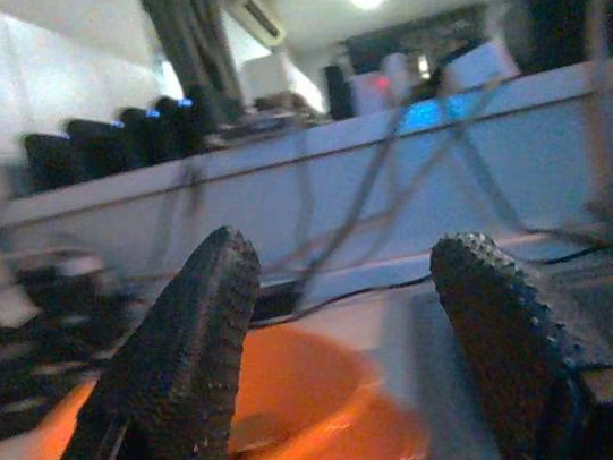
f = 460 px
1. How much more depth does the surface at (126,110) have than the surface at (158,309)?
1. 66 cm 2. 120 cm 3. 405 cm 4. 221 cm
1
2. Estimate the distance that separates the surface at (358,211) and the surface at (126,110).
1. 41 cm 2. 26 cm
1
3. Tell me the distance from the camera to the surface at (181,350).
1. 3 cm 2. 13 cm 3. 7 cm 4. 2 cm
3
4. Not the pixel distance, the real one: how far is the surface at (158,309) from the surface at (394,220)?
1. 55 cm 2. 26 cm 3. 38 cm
1
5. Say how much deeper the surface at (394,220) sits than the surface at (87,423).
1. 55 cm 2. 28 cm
1
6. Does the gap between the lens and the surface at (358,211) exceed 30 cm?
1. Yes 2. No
1
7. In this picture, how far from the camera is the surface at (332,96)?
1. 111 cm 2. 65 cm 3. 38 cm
2
